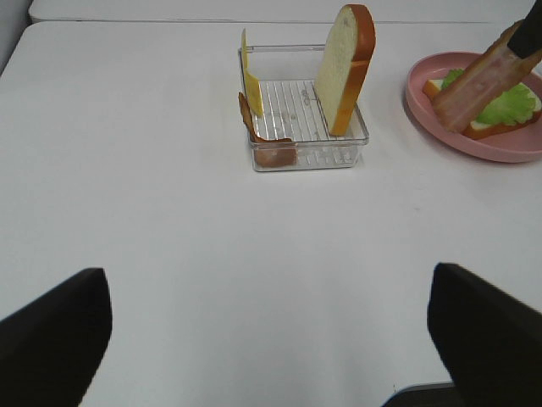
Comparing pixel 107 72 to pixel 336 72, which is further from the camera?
pixel 107 72

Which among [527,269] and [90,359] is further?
[527,269]

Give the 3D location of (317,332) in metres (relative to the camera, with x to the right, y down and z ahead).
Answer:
(0.041, 0.128, 0.363)

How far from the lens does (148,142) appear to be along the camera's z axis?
501mm

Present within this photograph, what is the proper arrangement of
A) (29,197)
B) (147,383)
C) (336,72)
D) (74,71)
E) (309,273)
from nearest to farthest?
(147,383), (309,273), (29,197), (336,72), (74,71)

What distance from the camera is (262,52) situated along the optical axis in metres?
0.565

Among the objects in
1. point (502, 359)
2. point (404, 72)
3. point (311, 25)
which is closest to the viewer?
point (502, 359)

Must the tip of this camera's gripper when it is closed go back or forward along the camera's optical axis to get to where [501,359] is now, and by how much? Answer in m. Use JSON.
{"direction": "back", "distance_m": 0.032}

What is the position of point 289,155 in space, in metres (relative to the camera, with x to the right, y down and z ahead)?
(0.022, -0.033, 0.468)

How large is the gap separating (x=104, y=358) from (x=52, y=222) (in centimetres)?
15.5

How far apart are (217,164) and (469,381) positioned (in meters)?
0.406

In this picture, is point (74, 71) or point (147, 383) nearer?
point (147, 383)

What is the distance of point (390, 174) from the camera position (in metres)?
0.493

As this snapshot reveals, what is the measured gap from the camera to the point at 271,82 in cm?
59.4

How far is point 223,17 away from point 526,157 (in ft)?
1.627

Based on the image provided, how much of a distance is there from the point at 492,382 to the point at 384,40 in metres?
0.670

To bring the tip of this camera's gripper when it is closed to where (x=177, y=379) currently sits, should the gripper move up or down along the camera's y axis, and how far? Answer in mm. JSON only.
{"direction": "down", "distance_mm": 121}

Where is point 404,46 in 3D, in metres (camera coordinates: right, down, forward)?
(0.217, -0.223, 0.678)

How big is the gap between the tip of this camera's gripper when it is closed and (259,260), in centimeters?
28.9

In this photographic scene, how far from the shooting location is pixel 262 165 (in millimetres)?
475

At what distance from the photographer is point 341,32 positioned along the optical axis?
1.593 feet

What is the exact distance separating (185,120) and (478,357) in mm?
476

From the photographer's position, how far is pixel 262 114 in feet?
1.795

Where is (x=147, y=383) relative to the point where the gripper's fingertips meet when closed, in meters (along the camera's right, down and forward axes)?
(-0.095, 0.123, 0.208)

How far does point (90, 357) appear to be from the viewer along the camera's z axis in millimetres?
107

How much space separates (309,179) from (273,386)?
0.738ft

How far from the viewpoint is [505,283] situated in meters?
0.406
